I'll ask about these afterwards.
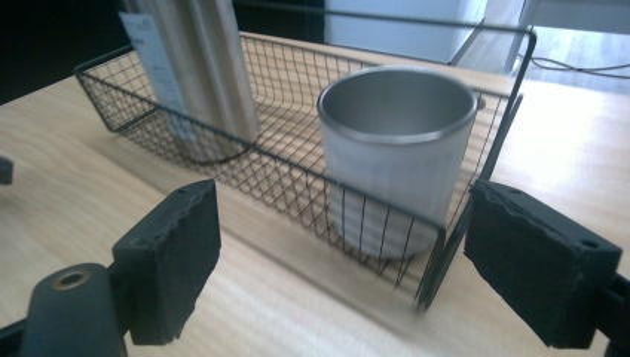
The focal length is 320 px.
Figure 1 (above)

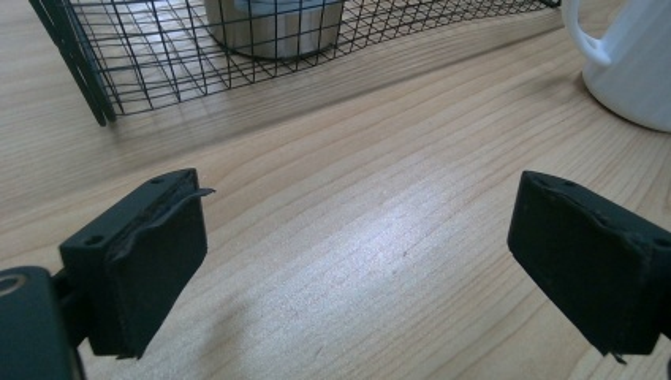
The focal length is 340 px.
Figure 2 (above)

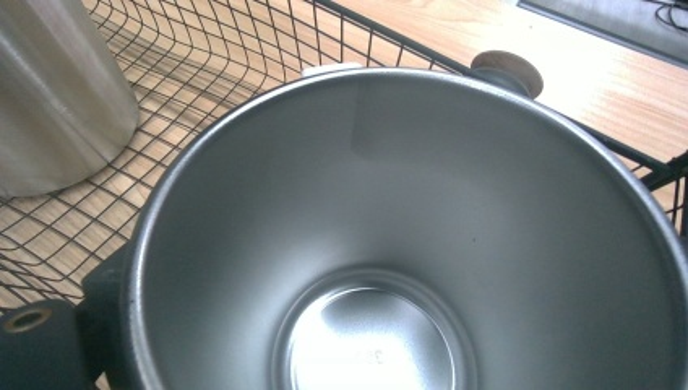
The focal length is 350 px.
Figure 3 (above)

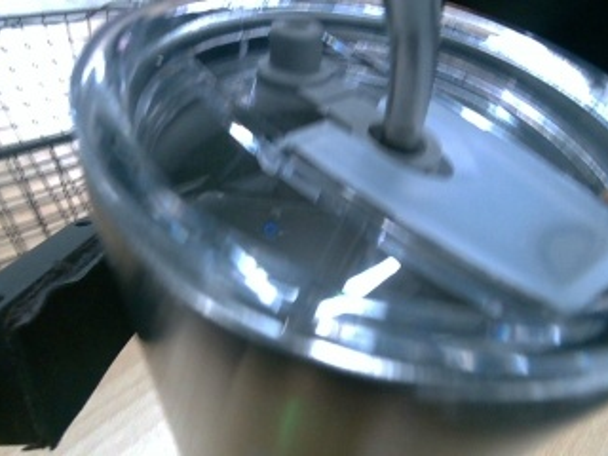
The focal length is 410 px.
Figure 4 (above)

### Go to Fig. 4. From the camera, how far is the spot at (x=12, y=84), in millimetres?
Roughly 344 millimetres.

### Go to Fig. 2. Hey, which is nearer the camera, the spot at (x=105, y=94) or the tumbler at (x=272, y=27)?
The spot at (x=105, y=94), by the look of it.

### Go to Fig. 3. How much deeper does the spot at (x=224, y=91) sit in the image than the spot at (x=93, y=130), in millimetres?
About 50 millimetres.

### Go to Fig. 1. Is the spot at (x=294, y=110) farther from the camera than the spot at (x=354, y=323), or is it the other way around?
the spot at (x=294, y=110)

